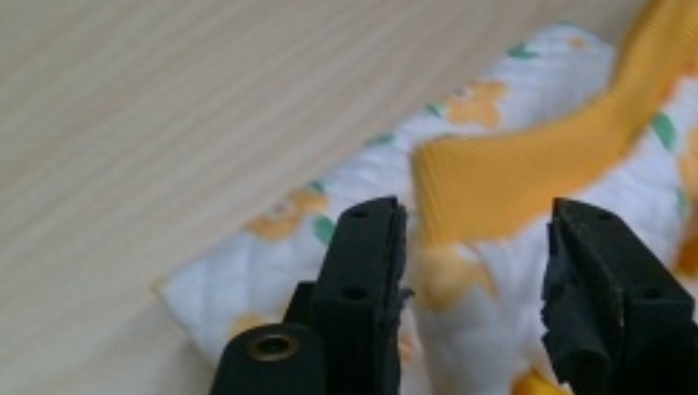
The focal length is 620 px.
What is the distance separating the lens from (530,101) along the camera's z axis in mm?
217

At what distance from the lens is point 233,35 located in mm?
267

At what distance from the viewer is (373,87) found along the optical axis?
25.6cm

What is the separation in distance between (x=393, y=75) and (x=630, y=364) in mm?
205

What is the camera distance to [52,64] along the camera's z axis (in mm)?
249

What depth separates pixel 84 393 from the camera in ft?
0.585

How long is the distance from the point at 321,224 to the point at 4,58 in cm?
15.2

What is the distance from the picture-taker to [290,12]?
27.8 cm

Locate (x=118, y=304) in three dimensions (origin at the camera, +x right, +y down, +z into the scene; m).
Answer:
(-0.068, 0.032, 0.194)

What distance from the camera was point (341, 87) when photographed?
25.5cm

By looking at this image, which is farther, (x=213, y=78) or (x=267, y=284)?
(x=213, y=78)

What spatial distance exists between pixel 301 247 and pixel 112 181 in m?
0.084

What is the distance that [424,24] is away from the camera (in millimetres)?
283

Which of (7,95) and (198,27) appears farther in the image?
(198,27)

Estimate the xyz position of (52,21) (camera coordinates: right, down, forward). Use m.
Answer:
(-0.115, -0.069, 0.262)

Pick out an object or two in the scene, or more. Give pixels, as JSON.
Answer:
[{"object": "orange cuff", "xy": [533, 170]}]

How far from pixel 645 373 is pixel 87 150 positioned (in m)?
0.204
